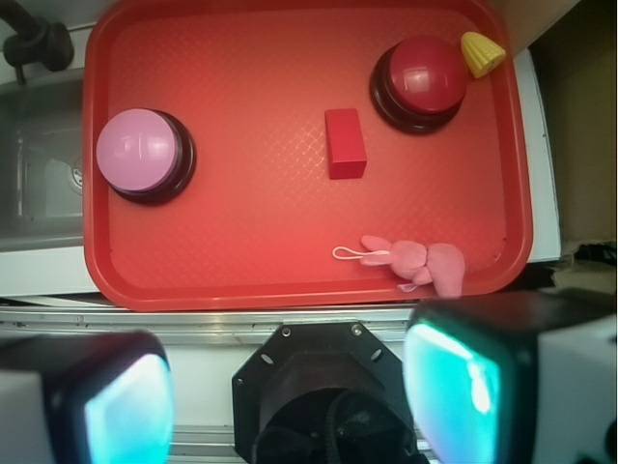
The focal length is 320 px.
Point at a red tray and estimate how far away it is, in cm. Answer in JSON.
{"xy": [241, 243], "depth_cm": 29.1}
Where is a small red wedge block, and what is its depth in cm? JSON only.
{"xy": [344, 143], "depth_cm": 27.8}
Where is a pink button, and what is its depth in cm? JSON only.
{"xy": [142, 153], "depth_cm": 26.0}
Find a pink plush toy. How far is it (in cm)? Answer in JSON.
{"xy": [415, 262], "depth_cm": 26.3}
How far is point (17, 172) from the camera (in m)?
0.292
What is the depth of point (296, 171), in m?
0.295
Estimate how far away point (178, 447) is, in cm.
27.8
